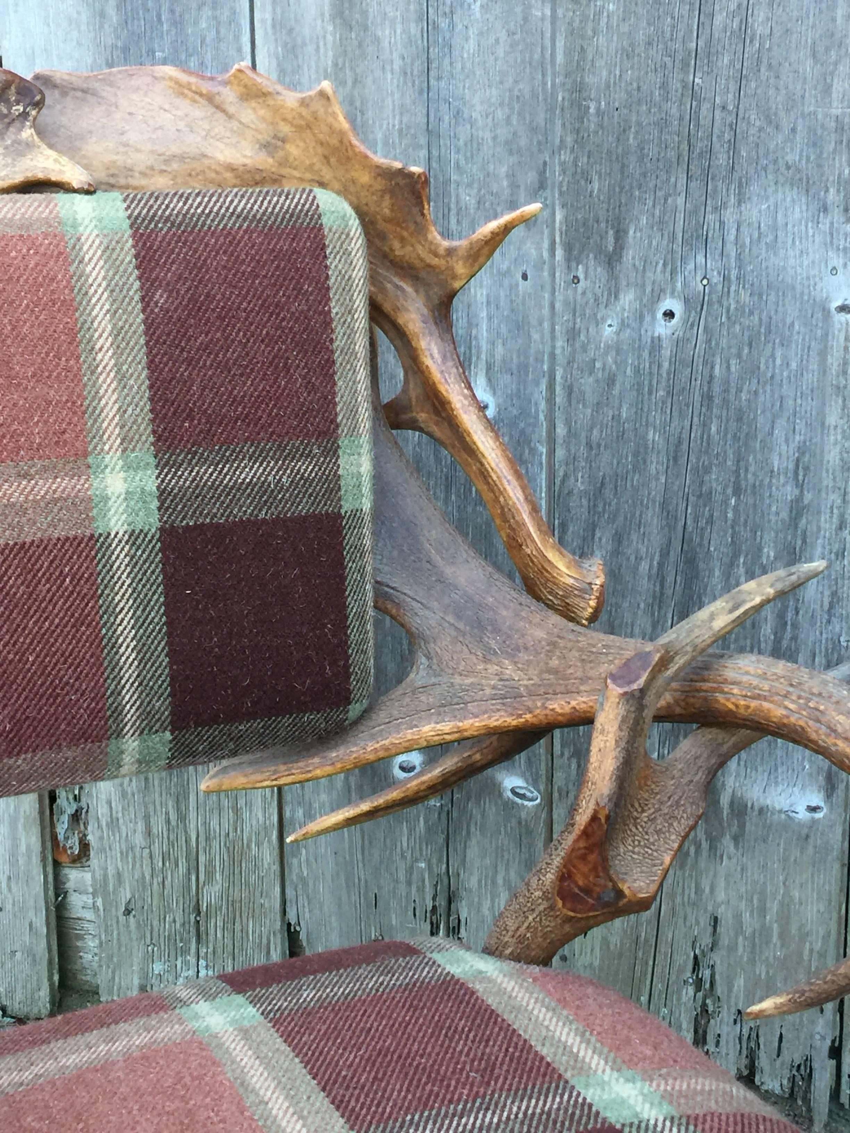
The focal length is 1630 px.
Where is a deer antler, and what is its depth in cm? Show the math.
Position in the image: (390, 218)
Opposite edges: (150, 68), (603, 594)
Span in the image = sqrt((603 - 150)^2 + (594 - 68)^2) = 694 px
Physical span ≈ 38.3 cm
Distance = focal length * physical span / span in the image = 1630 * 38.3 / 694 = 90.0 cm
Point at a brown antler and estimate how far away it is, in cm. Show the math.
Position in the image: (631, 791)
Opposite edges: (533, 961), (791, 567)
Span in the image = sqrt((791 - 533)^2 + (961 - 567)^2) = 471 px
Physical span ≈ 24.2 cm
Distance = focal length * physical span / span in the image = 1630 * 24.2 / 471 = 83.7 cm
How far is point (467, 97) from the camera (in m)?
1.051
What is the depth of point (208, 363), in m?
0.842
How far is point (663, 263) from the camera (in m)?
1.045
